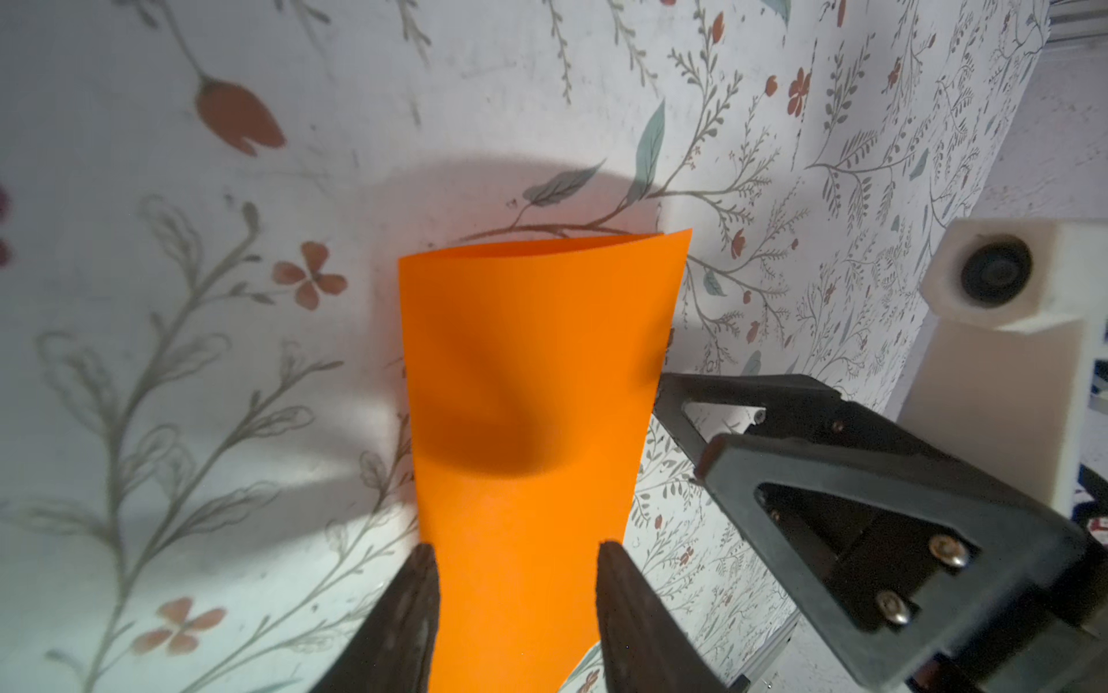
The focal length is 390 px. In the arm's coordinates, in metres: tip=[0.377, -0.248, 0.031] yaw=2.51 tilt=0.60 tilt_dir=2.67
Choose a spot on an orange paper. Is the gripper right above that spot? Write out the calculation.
Orange paper: at (536, 325)
Where the gripper would land: (482, 520)
Offset right in the picture ≈ 0.015 m
Offset up in the picture ≈ 0.051 m
Picture right, in the arm's axes = (cos(yaw), sin(yaw)) = (cos(2.51), sin(2.51)) = (-0.807, 0.590)
Picture up, in the arm's axes = (-sin(yaw), cos(yaw)) = (-0.590, -0.807)
Move = offset right · picture right + offset up · picture up = 0.015 · (-0.807, 0.590) + 0.051 · (-0.590, -0.807) = (-0.042, -0.032) m
Target = tip + move = (0.377, -0.248) + (-0.042, -0.032) = (0.335, -0.280) m
Distance to move = √((-0.042)² + (-0.032)²) = 0.053 m
Lined up (within 0.02 m)? 0.053 ≥ 0.02, so no
